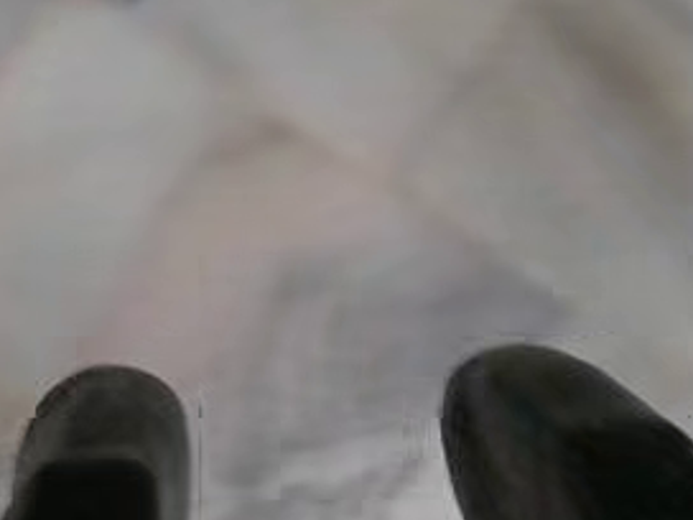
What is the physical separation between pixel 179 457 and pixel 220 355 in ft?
1.895

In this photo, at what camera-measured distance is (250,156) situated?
69.0cm

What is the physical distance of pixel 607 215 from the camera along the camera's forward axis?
2.299 ft

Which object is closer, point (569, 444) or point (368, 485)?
point (569, 444)

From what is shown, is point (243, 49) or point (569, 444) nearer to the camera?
point (569, 444)

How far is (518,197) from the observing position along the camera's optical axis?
0.699 m

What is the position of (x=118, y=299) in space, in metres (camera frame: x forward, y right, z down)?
(0.659, -0.148, 0.026)

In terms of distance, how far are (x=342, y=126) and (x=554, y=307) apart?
0.180 m

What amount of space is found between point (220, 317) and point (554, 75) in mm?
276

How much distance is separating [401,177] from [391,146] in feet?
0.072

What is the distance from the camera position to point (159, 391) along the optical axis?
0.097m

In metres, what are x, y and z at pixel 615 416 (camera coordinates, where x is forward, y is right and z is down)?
(0.082, 0.020, 0.012)

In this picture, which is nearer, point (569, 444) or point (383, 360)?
point (569, 444)

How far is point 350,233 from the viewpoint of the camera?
685 millimetres

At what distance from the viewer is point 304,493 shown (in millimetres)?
646

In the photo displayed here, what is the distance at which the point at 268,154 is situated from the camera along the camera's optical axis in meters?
0.692

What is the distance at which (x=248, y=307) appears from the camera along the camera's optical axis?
0.668 meters

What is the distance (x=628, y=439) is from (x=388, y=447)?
23.20 inches

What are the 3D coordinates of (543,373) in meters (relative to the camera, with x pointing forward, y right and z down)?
(0.092, 0.017, 0.010)

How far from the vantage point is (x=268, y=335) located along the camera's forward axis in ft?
2.184

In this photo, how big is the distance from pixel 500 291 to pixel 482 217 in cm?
5.0
